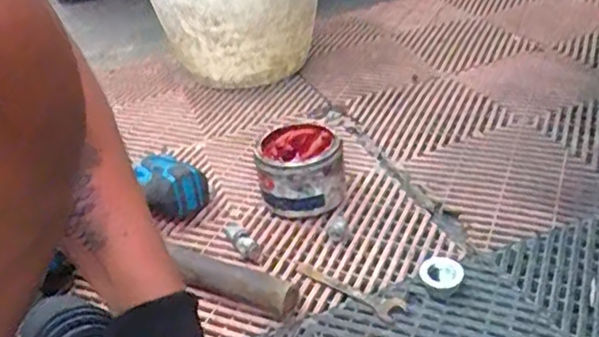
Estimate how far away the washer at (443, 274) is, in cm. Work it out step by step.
Opposite edges: (418, 273), (464, 273)
Physical size across the line of sight: about 4.5 cm
Apparent size = 464 - 418 = 46 px
Focal length: about 620 px
Distance = focal length * physical size / apparent size = 620 * 4.5 / 46 = 60.7 cm
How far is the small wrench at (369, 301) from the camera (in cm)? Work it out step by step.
Opposite edges: (296, 269), (405, 309)
Physical size across the line of sight: about 11.8 cm
Apparent size = sqrt((405 - 296)^2 + (309 - 269)^2) = 116 px
Distance = focal length * physical size / apparent size = 620 * 11.8 / 116 = 63.1 cm
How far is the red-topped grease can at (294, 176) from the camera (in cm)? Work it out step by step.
Opposite edges: (300, 123), (300, 218)
Physical size across the line of sight: about 11.6 cm
Apparent size = 218 - 123 = 95 px
Distance = focal length * physical size / apparent size = 620 * 11.6 / 95 = 75.7 cm
